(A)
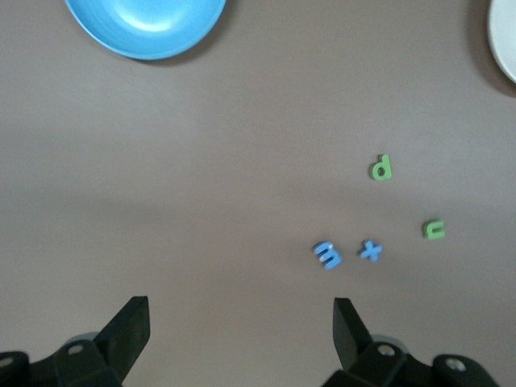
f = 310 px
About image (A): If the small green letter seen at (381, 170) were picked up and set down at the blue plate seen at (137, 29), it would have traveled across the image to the left.
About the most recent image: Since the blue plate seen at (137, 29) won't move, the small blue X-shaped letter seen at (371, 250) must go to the left in the image to meet it.
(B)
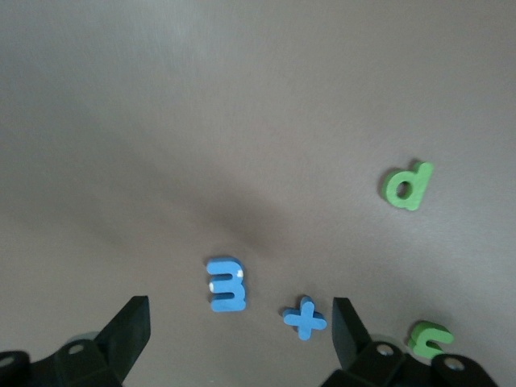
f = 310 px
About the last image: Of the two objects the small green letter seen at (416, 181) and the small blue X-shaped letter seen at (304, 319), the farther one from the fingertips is the small green letter.
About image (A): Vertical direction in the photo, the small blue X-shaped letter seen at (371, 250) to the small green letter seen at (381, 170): up.
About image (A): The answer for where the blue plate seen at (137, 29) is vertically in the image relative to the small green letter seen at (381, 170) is up.
